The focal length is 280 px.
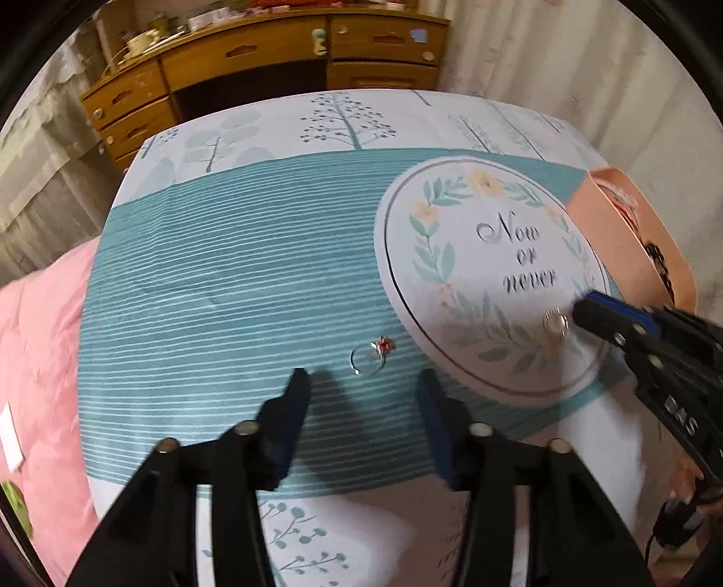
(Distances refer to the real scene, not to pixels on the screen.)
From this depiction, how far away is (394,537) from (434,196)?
21.4 centimetres

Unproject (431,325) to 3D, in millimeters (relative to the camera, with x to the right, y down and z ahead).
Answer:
(38, 10, 147)

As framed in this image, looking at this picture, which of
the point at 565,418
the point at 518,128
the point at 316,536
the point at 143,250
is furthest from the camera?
the point at 518,128

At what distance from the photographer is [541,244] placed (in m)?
0.18

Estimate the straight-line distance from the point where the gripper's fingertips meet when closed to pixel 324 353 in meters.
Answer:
0.02

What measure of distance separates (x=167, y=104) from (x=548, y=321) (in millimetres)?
1035

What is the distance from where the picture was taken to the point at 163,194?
0.587ft

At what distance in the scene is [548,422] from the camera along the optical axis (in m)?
0.13

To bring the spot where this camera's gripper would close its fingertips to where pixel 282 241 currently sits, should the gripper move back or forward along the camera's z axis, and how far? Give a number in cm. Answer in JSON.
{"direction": "forward", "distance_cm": 3.2}

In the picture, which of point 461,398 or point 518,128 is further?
point 518,128

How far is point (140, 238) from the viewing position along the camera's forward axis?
0.16 m

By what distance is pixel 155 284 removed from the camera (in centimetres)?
14.7

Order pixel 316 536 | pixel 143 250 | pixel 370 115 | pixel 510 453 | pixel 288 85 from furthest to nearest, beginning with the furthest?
pixel 288 85, pixel 370 115, pixel 143 250, pixel 316 536, pixel 510 453

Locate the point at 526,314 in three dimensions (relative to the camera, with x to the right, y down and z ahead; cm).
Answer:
(10.4, 0.5, 15.2)

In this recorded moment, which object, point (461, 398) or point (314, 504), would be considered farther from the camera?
point (461, 398)

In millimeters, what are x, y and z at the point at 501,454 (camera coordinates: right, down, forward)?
(39, 41, 62)

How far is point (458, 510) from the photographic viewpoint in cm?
10.7

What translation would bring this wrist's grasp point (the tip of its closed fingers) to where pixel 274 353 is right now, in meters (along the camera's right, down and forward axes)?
(-0.043, -0.011, 0.006)

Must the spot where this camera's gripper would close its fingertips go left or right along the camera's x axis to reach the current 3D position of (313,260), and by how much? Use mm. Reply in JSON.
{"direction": "left", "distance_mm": 27}

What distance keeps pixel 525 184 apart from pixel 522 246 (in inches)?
3.20

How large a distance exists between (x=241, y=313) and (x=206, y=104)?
92.4 cm

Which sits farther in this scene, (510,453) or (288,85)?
(288,85)

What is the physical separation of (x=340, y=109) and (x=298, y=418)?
278 mm

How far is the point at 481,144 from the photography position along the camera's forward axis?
0.22 metres

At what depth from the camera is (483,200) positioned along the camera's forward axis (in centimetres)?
18.8

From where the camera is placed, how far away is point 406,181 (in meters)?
0.19

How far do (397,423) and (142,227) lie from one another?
0.23 metres
